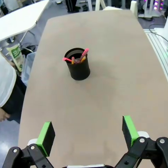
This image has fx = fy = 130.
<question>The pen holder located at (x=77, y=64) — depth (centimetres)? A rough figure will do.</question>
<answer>43 centimetres</answer>
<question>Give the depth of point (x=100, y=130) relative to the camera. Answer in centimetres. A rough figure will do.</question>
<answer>39 centimetres</answer>
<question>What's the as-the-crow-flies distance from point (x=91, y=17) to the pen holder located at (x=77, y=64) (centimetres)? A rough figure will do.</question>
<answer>50 centimetres</answer>
